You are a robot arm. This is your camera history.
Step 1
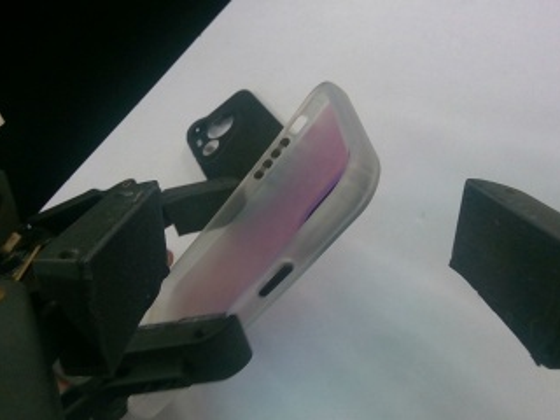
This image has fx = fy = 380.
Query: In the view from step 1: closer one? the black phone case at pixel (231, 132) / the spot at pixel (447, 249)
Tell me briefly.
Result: The spot at pixel (447, 249) is the nearer one.
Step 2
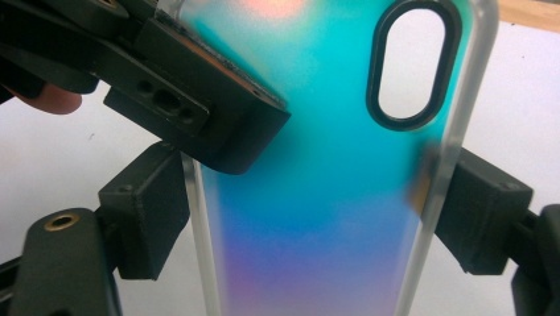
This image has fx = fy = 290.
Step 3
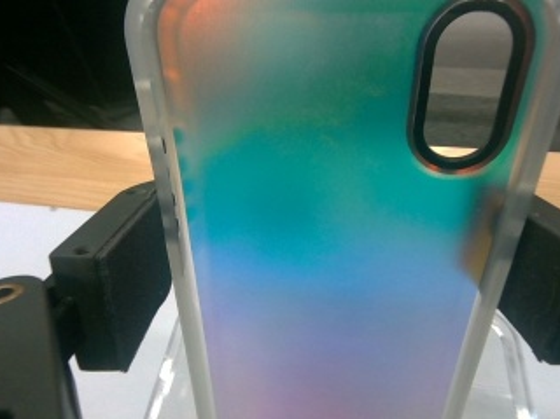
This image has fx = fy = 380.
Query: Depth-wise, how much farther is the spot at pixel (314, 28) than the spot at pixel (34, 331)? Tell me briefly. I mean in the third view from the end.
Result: My estimate is 13.0 inches.
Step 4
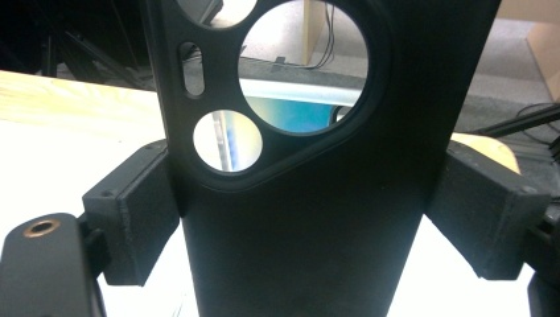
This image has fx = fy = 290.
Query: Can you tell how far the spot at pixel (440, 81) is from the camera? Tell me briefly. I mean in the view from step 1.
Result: Roughly 10.6 inches.
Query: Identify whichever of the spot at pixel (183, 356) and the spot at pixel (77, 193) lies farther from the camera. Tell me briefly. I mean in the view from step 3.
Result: The spot at pixel (77, 193) is further away.
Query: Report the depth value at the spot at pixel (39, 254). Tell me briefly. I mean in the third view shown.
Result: Depth: 9.7 inches.
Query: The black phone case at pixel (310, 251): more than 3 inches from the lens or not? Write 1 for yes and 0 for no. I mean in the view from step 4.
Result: 1
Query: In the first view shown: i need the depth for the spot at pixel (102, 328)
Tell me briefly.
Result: About 2.7 inches from the camera.
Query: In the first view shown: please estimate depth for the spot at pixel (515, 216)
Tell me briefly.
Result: I'd say 3.1 inches.
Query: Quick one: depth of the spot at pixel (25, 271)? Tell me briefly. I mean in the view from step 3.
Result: It's roughly 9.4 inches from the lens.
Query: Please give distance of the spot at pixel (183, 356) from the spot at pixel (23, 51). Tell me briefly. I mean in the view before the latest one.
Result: Approximately 55.3 inches.
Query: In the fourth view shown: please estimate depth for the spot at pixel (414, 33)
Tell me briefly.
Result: 2.7 inches.
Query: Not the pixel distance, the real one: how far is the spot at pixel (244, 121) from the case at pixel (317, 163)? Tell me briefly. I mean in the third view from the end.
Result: roughly 0.9 inches
